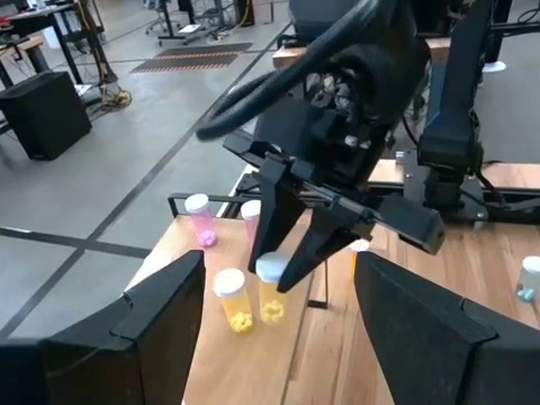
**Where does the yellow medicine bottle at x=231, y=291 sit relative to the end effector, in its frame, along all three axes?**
3.0 cm left, 11.4 cm down, 16.0 cm forward

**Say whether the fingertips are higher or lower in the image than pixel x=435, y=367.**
higher

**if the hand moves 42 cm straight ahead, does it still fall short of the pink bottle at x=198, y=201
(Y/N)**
N

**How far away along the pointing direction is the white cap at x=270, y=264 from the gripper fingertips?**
14.0 cm

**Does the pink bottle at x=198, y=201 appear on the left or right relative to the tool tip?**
left

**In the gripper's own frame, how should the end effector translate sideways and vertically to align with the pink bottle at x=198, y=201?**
7.3 cm left, 7.9 cm down

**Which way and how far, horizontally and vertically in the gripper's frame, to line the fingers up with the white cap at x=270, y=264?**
0.1 cm right, 7.7 cm down

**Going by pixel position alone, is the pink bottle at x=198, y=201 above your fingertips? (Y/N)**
Y

